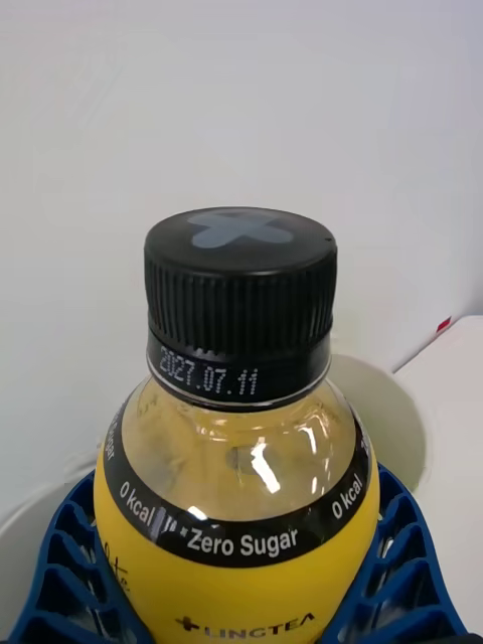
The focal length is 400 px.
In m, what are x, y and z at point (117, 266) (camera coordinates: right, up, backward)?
(-0.092, 0.043, -0.295)

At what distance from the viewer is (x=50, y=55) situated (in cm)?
22.6

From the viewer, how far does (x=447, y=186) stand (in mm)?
515

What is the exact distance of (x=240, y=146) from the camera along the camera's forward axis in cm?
31.6

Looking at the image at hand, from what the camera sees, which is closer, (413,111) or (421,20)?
(421,20)

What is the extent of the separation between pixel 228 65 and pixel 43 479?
1.179 ft

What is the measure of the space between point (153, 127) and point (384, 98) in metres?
0.246

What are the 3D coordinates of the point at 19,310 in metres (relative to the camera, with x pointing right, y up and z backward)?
(-0.149, 0.009, -0.266)

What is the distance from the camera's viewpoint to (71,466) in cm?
34.4

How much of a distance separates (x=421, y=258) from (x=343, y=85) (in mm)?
292

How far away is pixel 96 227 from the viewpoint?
0.277 meters

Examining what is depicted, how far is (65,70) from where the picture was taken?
0.232 meters

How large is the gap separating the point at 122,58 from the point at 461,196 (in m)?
0.483

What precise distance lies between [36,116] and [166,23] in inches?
4.05

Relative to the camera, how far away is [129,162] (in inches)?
10.74

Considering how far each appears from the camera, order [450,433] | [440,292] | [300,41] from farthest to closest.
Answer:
[440,292] > [450,433] > [300,41]

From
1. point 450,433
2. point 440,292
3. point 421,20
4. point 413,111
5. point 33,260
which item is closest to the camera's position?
point 33,260

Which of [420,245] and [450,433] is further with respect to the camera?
[450,433]

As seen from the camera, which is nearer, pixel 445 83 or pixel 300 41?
pixel 300 41

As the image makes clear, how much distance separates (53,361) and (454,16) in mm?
495

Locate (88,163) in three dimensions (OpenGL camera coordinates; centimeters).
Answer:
(-10.0, 10.5, -25.8)

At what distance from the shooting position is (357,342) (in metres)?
0.560

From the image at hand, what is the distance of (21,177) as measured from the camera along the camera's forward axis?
24.0 centimetres
